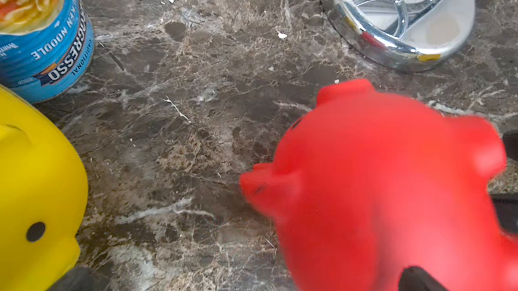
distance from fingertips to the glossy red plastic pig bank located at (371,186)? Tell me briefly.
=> 6.3 centimetres away.
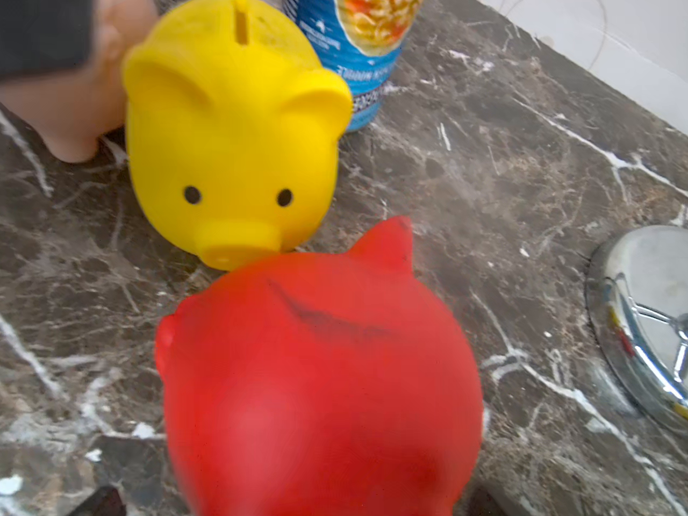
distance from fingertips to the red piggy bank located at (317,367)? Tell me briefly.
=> 3.5 centimetres away.
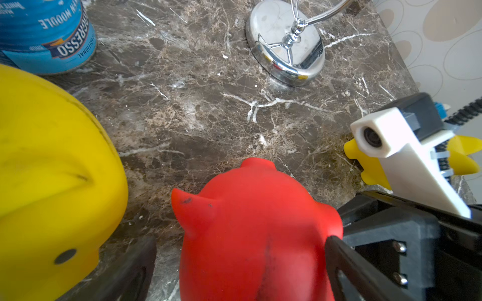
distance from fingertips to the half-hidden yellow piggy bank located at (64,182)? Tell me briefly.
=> 8.2 centimetres away.
